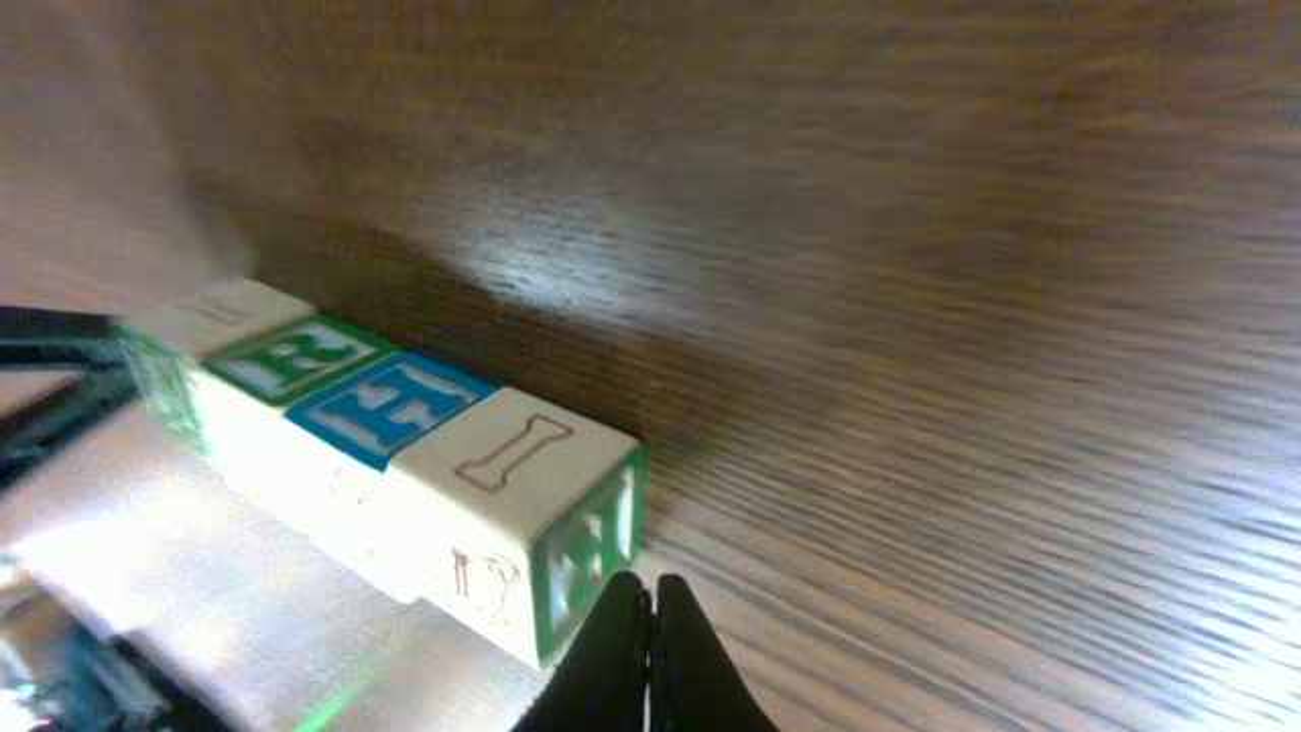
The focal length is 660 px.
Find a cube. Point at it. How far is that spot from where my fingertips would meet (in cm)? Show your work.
Where the fingertips would meet: pixel (643, 605), depth ≈ 9.5 cm
Cube: pixel (236, 308), depth ≈ 14.9 cm
Ahead = object depth - fingertip depth = 14.9 - 9.5 = 5.4 cm
Right of the fingertips ≈ -9.2 cm
Down from the fingertips ≈ -4.7 cm
Total distance = sqrt(ahead^2 + right^2 + down^2) = sqrt(5.4^2 + (-9.2)^2 + (-4.7)^2) = 11.7 cm
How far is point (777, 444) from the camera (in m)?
0.098
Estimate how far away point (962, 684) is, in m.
0.098
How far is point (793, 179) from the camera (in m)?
0.081
